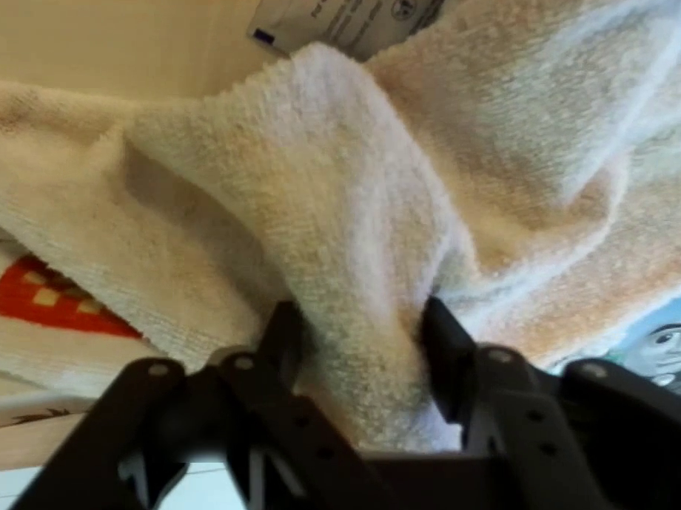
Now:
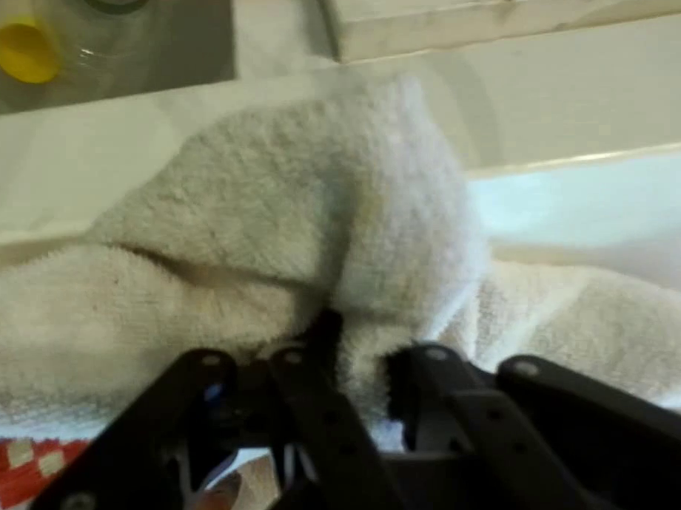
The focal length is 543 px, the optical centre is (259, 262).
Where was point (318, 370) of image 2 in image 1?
on the gripper
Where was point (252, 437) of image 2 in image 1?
on the gripper
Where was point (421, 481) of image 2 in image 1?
on the gripper
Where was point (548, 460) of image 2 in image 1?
on the gripper
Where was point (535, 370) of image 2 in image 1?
on the gripper
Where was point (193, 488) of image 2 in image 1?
on the gripper
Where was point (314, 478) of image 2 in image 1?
on the gripper
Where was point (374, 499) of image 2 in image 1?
on the gripper
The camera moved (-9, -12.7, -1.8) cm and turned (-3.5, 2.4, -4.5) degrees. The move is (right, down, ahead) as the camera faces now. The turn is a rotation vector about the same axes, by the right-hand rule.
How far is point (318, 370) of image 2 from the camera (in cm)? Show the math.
Same point in image 1: it moves with the camera, so can't triangulate
Depth ≈ 12.0 cm
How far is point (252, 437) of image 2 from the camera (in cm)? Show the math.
Same point in image 1: it moves with the camera, so can't triangulate
Depth ≈ 12.0 cm
